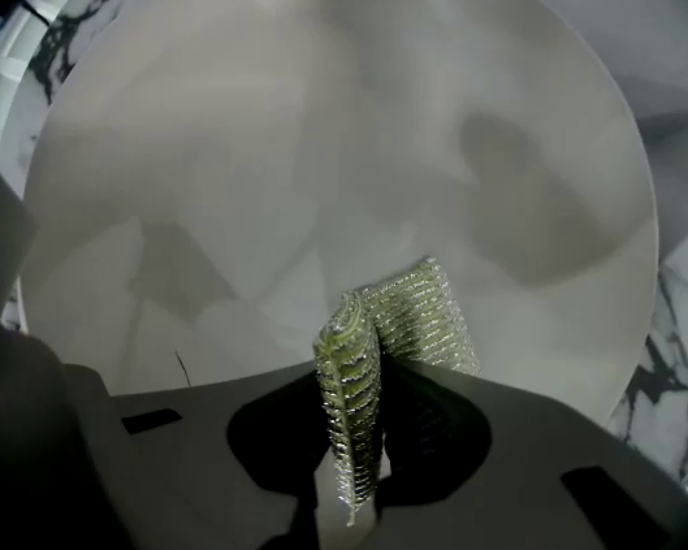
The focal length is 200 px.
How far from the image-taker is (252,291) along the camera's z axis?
0.120 m

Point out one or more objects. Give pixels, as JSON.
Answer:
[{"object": "folded green-and-silver mesh scrubber", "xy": [354, 373]}]

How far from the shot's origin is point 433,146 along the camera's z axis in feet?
0.293

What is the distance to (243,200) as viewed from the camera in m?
0.108

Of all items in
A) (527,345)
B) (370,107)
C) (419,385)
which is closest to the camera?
(419,385)

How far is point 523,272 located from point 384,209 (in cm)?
10.0

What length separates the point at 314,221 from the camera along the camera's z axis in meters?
0.107

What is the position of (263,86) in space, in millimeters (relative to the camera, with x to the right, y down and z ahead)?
(-53, -115, 89)

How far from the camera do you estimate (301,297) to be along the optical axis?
0.384 feet

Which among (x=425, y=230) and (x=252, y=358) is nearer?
(x=425, y=230)

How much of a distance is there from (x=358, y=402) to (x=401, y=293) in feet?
0.200

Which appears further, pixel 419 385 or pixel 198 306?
pixel 198 306

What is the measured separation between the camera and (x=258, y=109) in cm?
9.3

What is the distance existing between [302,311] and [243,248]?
0.052 metres

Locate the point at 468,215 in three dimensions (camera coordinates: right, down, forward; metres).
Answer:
(0.070, -0.033, 0.096)

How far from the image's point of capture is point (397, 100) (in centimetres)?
8.5

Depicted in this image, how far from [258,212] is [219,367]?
0.405 feet

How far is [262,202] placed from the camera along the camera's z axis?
107mm
